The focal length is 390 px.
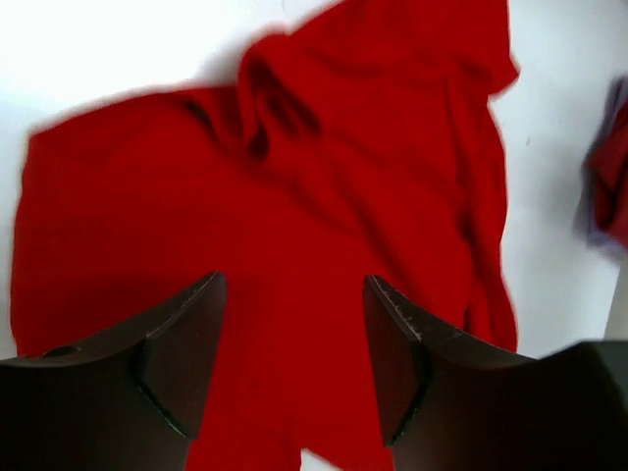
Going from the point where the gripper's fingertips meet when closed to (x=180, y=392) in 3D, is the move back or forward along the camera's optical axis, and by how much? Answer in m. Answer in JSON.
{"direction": "back", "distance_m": 0.051}

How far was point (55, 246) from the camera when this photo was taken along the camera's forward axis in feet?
0.640

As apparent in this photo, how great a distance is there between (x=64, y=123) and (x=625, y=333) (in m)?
0.878

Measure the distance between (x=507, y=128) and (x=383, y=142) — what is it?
0.631ft

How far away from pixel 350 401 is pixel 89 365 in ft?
1.005

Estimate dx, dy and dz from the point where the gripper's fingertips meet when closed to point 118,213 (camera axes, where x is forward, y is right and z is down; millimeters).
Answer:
(57, -96, -31)

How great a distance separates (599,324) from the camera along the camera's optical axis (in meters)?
0.650

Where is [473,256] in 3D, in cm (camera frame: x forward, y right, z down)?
(39.8, 17.3, 1.8)

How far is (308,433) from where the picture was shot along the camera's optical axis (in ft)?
1.021

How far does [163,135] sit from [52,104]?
0.175ft

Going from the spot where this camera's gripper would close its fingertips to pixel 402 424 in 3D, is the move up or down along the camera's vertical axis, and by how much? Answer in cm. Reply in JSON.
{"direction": "down", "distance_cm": 2.5}

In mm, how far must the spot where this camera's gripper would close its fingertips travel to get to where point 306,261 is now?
132

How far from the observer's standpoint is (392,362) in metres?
0.098

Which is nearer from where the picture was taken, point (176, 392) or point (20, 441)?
point (20, 441)

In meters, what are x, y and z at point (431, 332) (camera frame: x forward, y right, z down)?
(0.088, 0.028, 0.021)

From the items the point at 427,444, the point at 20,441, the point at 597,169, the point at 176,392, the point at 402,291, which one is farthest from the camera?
the point at 597,169

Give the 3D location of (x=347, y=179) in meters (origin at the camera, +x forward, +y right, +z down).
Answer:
(0.282, 0.030, -0.044)

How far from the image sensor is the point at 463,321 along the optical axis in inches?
16.24

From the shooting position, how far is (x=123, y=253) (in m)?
0.212

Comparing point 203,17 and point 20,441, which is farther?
point 203,17

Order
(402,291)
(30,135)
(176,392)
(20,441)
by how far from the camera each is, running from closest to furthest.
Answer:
(20,441)
(176,392)
(30,135)
(402,291)

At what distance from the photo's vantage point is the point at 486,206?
1.257 feet

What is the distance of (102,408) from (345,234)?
24.4cm

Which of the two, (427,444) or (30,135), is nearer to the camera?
(427,444)

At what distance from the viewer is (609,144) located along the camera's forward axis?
1.673 ft

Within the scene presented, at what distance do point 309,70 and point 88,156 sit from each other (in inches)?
5.67

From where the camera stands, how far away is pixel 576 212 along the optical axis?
52.3 centimetres
